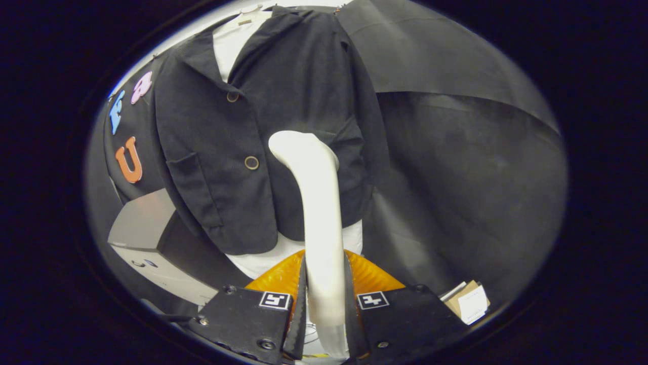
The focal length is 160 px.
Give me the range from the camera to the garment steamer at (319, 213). around 13.3 cm
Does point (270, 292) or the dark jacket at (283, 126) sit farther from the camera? the dark jacket at (283, 126)
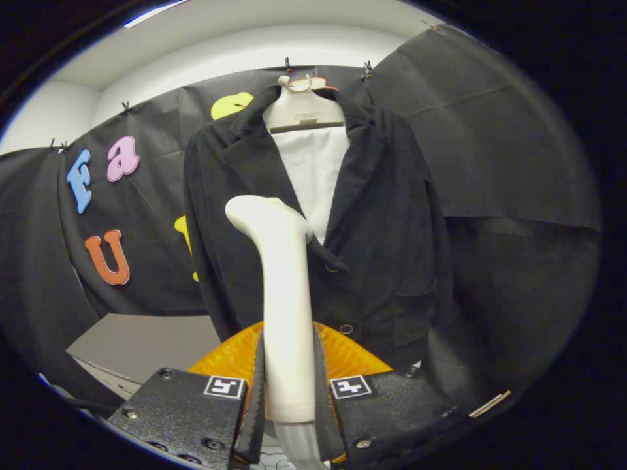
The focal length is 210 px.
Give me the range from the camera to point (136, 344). around 30.4 cm
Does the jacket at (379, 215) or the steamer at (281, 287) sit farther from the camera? the jacket
